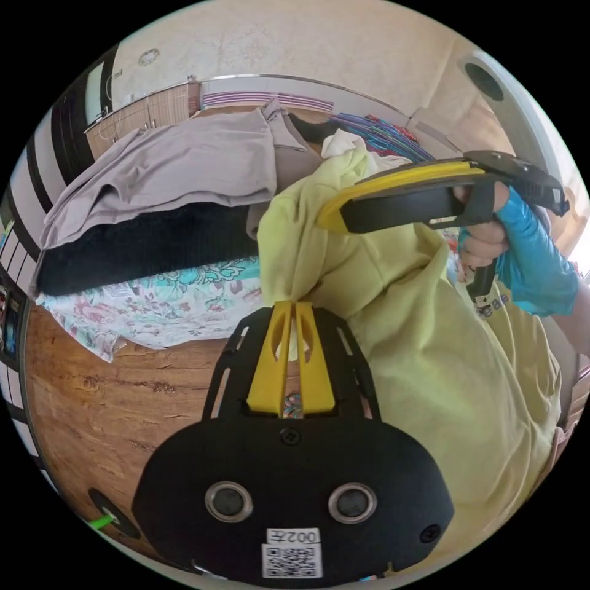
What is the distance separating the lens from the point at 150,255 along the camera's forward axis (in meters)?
0.157

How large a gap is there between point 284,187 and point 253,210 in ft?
0.183

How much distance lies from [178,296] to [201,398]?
595 mm

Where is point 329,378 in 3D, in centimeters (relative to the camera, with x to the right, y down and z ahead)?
(1.3, 3.4, 7.0)

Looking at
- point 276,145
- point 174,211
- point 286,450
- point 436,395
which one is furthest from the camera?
point 276,145

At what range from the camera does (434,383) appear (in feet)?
0.305

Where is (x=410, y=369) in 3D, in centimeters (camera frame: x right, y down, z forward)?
(8.2, 5.0, 10.5)

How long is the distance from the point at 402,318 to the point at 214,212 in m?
0.213

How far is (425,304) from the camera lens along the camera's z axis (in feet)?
0.389

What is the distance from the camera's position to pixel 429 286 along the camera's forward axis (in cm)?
12.4

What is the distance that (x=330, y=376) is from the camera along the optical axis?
0.071m

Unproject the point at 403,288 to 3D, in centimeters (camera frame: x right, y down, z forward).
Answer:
(8.9, -1.0, 13.0)

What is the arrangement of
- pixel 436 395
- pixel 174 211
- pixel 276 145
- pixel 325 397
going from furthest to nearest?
pixel 276 145, pixel 174 211, pixel 436 395, pixel 325 397

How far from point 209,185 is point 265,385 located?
0.208 m

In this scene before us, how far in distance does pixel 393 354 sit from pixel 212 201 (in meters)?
0.229

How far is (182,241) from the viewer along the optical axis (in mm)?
163

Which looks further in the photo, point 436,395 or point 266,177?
point 266,177

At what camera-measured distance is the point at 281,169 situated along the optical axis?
203mm

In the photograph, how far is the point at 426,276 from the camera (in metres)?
0.130

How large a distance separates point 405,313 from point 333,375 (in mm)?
91

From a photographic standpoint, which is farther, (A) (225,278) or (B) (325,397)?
(A) (225,278)

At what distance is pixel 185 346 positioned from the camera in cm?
66.1

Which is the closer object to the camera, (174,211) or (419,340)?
(419,340)
